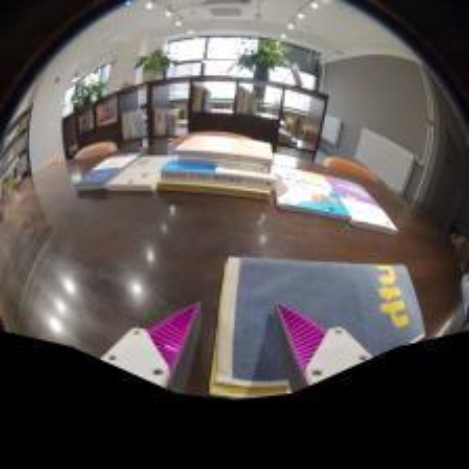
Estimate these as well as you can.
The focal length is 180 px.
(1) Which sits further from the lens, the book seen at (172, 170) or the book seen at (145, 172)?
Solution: That would be the book seen at (145, 172).
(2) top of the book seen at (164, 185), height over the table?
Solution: It reaches 1.6 centimeters.
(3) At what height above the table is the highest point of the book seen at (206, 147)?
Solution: It reaches 8.5 centimeters.
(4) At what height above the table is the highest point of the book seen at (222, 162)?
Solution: Its top is 6.5 centimeters up.
